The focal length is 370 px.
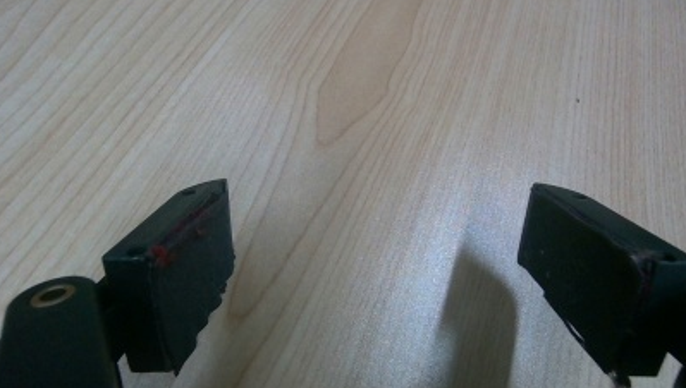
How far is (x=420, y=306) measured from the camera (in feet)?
0.33

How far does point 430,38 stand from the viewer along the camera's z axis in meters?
0.15

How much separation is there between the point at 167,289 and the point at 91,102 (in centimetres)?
9.2

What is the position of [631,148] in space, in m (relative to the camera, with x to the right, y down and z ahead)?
(0.103, -0.016, 0.133)

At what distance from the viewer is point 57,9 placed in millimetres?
140

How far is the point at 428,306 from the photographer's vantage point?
0.10 metres

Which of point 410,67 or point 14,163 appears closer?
point 14,163

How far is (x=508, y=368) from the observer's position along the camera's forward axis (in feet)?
0.31

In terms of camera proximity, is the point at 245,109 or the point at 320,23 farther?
the point at 320,23

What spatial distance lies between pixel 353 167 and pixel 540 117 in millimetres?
74

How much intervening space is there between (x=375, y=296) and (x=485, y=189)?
0.05m

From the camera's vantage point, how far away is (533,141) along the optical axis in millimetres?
130

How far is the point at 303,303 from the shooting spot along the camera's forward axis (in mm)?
98

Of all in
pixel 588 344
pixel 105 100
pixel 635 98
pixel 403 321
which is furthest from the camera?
pixel 635 98

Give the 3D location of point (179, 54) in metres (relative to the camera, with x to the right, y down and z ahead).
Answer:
(-0.060, -0.051, 0.135)

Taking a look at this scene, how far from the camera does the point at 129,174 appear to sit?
0.11 m

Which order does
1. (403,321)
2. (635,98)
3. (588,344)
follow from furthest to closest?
(635,98), (403,321), (588,344)

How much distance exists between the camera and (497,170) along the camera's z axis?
12.3 cm

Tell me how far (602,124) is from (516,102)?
32 millimetres

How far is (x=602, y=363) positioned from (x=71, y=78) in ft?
0.55

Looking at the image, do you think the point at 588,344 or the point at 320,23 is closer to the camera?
the point at 588,344

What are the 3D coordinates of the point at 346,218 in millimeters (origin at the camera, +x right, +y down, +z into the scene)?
(1, 7, 110)

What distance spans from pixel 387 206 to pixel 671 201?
0.315ft
